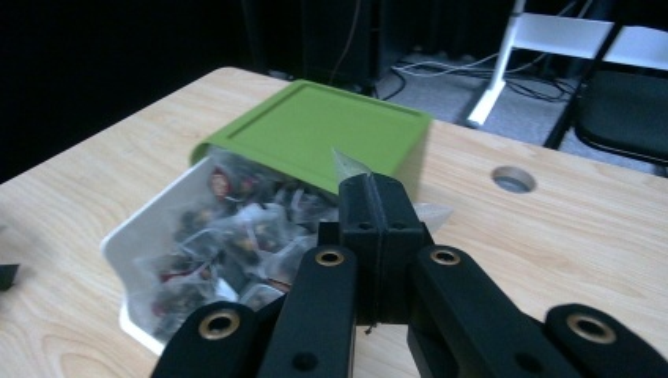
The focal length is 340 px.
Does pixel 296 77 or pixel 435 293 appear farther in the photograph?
pixel 296 77

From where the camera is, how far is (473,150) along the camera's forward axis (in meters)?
0.448

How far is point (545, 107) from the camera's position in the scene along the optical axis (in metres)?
1.617

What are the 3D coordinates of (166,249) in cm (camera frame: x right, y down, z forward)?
(-12.1, 4.4, 24.7)

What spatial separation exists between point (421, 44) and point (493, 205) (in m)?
1.958

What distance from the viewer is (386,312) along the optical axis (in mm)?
84

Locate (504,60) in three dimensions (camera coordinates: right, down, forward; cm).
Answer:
(81.2, -60.7, 161.3)

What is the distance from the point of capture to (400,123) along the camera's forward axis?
275mm

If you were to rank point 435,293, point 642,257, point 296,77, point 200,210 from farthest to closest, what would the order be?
point 296,77, point 642,257, point 200,210, point 435,293

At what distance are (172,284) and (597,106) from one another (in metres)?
1.004

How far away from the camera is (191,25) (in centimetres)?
119.6

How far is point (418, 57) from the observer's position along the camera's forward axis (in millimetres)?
2079

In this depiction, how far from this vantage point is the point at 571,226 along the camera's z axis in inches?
13.81

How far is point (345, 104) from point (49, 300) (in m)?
0.318

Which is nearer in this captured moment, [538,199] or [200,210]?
[200,210]

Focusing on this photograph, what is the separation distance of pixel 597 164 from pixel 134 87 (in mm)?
1166

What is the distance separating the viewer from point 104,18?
92.1 cm

